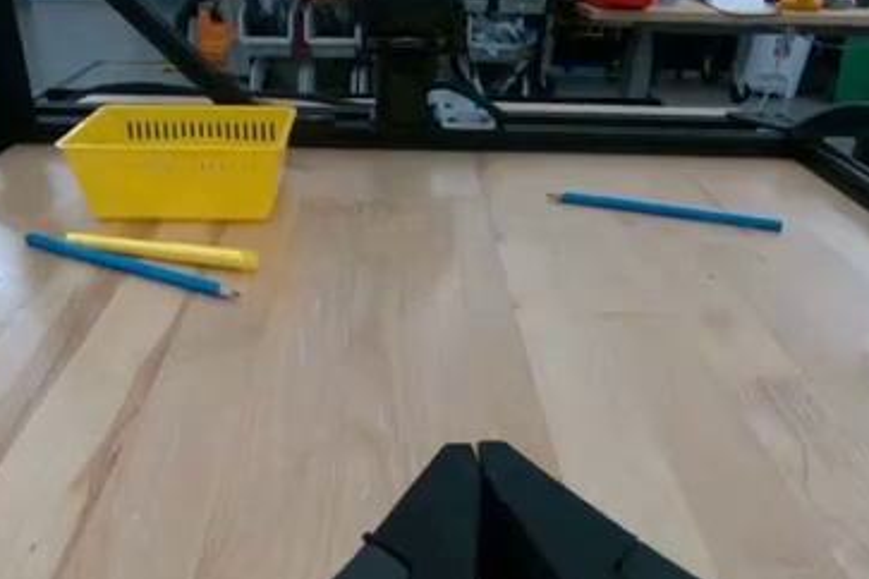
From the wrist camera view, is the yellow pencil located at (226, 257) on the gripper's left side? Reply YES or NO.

YES

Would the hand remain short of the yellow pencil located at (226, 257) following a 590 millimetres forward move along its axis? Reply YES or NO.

NO

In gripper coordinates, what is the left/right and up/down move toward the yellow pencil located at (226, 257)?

left by 118 millimetres, then down by 65 millimetres

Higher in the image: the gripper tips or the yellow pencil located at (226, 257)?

the yellow pencil located at (226, 257)

